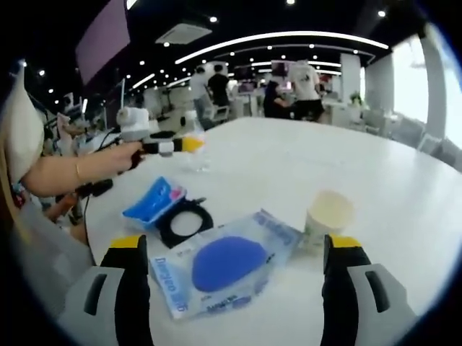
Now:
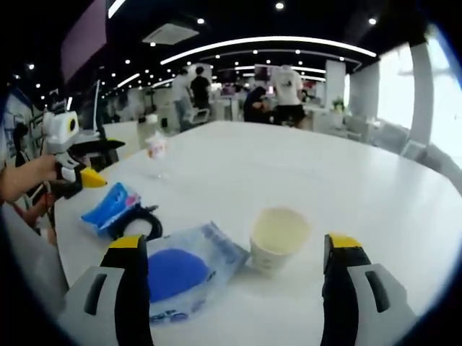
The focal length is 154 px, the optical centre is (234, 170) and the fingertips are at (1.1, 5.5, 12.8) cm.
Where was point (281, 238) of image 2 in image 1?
[333, 217]
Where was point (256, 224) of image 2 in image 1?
[313, 205]
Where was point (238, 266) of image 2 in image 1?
[294, 246]
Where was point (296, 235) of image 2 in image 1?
[344, 213]
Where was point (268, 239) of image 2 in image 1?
[325, 217]
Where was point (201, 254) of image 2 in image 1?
[258, 239]
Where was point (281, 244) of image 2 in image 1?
[335, 220]
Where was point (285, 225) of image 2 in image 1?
[335, 206]
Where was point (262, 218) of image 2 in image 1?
[317, 199]
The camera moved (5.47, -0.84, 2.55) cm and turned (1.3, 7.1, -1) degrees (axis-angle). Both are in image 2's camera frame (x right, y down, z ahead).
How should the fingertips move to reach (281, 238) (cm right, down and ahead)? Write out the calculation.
In image 1: (333, 217)
Lens distortion: too large to triangulate
Depth by eye ≈ 14.2 cm
Right of the camera ≈ 4.9 cm
Down from the camera ≈ 7.0 cm
Offset = (right, down, depth) - fingertips = (4.9, 7.0, 14.2) - (1.1, 5.5, 12.8) = (3.8, 1.5, 1.4) cm
Would closing now pinch that exact spot? maybe
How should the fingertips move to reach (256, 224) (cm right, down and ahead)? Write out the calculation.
In image 1: (313, 205)
Lens distortion: too large to triangulate
Depth by eye ≈ 16.3 cm
Right of the camera ≈ 2.5 cm
Down from the camera ≈ 6.1 cm
Offset = (right, down, depth) - fingertips = (2.5, 6.1, 16.3) - (1.1, 5.5, 12.8) = (1.4, 0.6, 3.5) cm
Would closing now pinch that exact spot? no
